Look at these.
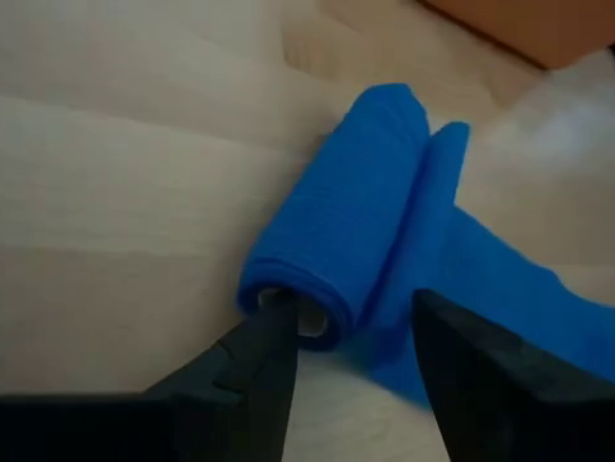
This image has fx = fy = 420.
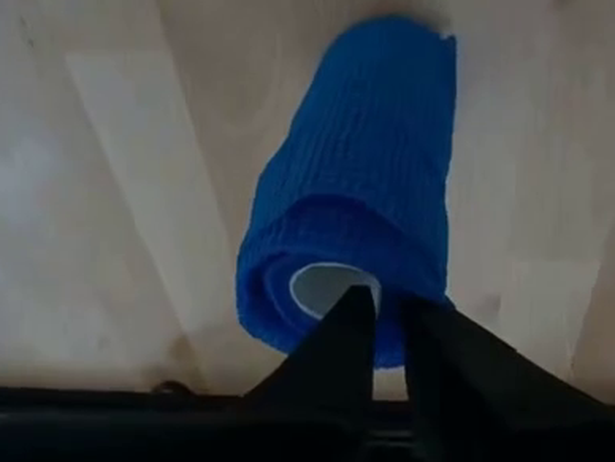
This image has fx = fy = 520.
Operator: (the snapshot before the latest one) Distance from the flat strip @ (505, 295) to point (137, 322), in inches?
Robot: Around 6.7 inches
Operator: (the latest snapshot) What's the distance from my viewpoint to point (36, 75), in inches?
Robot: Around 7.9 inches
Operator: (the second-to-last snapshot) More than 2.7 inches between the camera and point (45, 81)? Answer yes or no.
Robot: Yes
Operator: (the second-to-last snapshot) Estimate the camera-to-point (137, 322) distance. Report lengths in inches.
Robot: Around 4.3 inches
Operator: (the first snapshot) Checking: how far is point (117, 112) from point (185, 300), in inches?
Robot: Around 2.5 inches
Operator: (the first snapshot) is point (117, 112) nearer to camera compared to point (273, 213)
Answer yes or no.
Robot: Yes
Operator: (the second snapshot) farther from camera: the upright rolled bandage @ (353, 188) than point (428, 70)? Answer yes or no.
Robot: No
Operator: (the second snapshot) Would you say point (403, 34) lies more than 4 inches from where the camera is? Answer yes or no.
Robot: Yes
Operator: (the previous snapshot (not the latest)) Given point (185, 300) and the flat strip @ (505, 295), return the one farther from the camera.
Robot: The flat strip @ (505, 295)
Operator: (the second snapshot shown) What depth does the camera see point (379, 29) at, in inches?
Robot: Around 6.4 inches
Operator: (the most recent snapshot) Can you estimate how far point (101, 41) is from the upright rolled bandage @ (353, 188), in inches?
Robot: Around 5.2 inches
